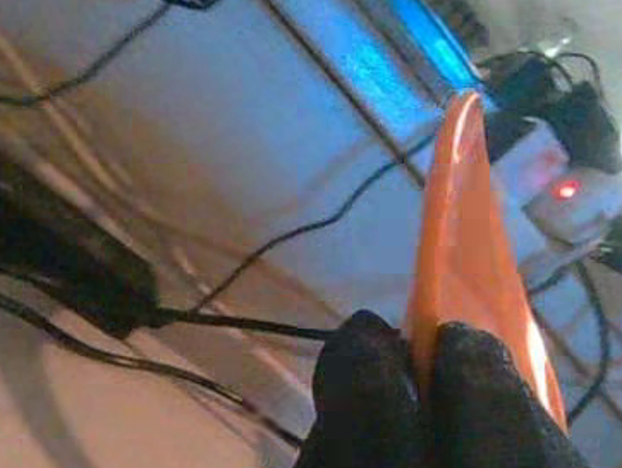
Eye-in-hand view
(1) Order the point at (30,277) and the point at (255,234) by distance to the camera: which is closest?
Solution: point at (30,277)
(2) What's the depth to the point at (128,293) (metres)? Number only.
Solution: 0.414
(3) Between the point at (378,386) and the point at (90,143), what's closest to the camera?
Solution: point at (378,386)
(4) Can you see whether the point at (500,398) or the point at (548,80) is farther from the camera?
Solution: point at (548,80)
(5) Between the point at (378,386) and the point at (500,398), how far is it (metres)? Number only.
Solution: 0.013
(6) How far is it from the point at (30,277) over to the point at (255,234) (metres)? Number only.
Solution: 0.138
